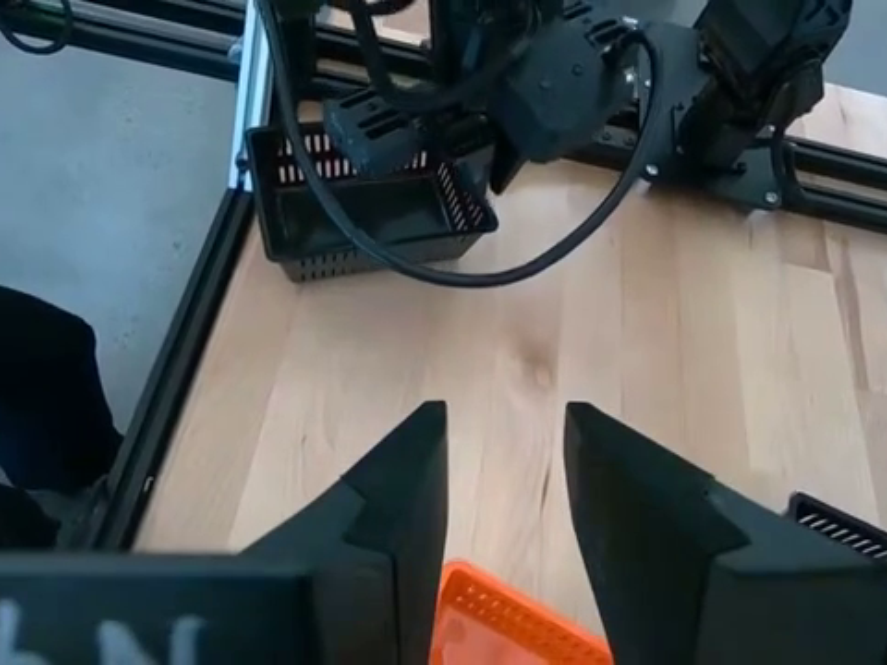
**Question:** How far is the orange basket at [498, 628] beyond where the jaws currently end, along the gripper axis, in centimeters? Reply in plain English.
**Answer:** Around 15.4 cm to go.

**Question:** Does the black basket at [414, 209] lie closer than 90 cm to the tips of the claw?
**Answer:** yes

**Question:** Aligning with the orange basket at [498, 628]. Lateral correction? Vertical correction, in centimeters? Reply in plain English.
**Answer:** About 2.4 cm right and 21.0 cm down.

